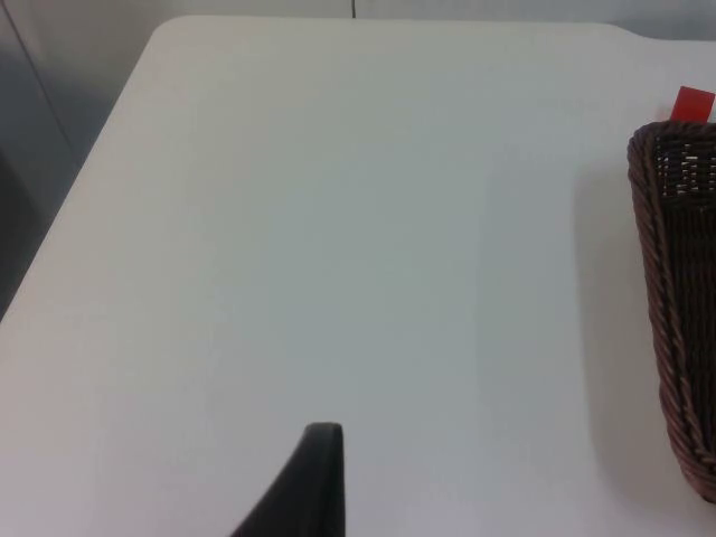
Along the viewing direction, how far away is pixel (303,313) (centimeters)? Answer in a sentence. Relative to the camera, pixel (303,313) sits at a depth of 49.1 cm.
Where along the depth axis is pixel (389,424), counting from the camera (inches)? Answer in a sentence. The estimated depth of pixel (389,424) from the camera is 17.1 in.
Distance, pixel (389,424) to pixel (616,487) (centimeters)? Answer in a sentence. The segment joining pixel (389,424) and pixel (616,487) has a length of 13.8 cm.
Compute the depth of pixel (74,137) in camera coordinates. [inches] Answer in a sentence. The camera is separated from pixel (74,137) by 35.3 in.
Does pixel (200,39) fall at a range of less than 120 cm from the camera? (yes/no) yes
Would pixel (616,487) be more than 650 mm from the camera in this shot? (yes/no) no
